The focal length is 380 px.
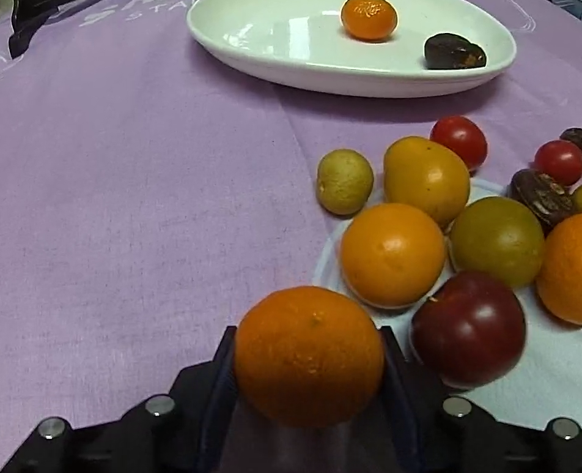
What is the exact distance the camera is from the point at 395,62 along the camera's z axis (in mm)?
240

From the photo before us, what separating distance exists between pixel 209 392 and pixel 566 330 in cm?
14.3

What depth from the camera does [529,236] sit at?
4.64 inches

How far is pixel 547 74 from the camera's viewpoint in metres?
0.256

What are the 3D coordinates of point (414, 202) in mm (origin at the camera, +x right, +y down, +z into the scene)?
(48, -13, 141)

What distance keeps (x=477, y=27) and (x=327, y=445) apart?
1.093ft

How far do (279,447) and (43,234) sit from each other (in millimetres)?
144

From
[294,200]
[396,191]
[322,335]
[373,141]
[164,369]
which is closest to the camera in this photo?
[322,335]

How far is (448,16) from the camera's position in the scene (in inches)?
11.43

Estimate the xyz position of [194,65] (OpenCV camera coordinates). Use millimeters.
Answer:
(-70, -121, 242)

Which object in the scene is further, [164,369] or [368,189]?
[368,189]

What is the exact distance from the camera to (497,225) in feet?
0.393

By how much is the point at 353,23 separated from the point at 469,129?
14.2 cm

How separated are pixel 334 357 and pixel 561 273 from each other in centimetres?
9.3

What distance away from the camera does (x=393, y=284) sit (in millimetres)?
116

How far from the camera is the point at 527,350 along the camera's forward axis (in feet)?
0.401

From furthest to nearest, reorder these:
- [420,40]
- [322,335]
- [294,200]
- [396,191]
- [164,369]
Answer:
[420,40] → [294,200] → [396,191] → [164,369] → [322,335]

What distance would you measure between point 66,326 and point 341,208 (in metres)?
0.125

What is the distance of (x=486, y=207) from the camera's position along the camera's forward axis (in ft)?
0.420

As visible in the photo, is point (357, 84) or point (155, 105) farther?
point (155, 105)

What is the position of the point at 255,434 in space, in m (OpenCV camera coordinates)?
(-0.012, 0.063, 0.109)

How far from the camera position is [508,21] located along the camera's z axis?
31.8 centimetres

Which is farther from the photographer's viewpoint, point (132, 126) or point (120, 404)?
point (132, 126)
